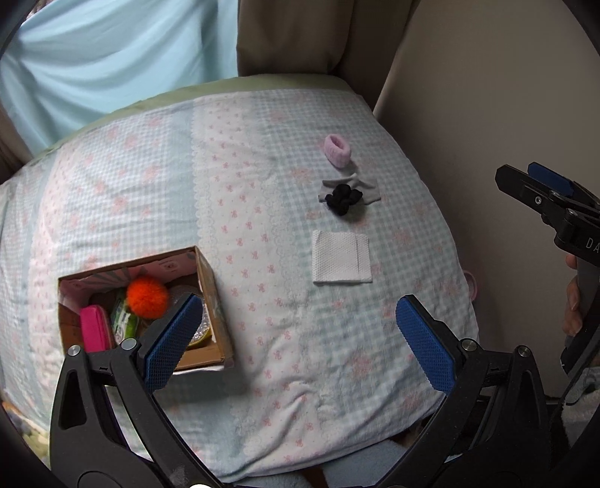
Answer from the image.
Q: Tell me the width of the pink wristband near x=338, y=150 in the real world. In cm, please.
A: The pink wristband near x=338, y=150 measures 8.3 cm across.
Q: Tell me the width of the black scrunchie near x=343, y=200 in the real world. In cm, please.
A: The black scrunchie near x=343, y=200 measures 5.9 cm across.
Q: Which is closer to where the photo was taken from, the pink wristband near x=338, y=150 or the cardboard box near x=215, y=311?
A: In this photo, of the pink wristband near x=338, y=150 and the cardboard box near x=215, y=311, the one closer to the camera is the cardboard box.
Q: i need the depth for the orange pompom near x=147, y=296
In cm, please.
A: From where the picture was taken, the orange pompom near x=147, y=296 is about 28.9 cm away.
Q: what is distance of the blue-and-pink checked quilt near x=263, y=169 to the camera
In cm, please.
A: The blue-and-pink checked quilt near x=263, y=169 sits 49.3 cm from the camera.
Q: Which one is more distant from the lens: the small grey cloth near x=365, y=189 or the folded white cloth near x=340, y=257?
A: Of the two, the small grey cloth near x=365, y=189 and the folded white cloth near x=340, y=257, the farther is the small grey cloth.
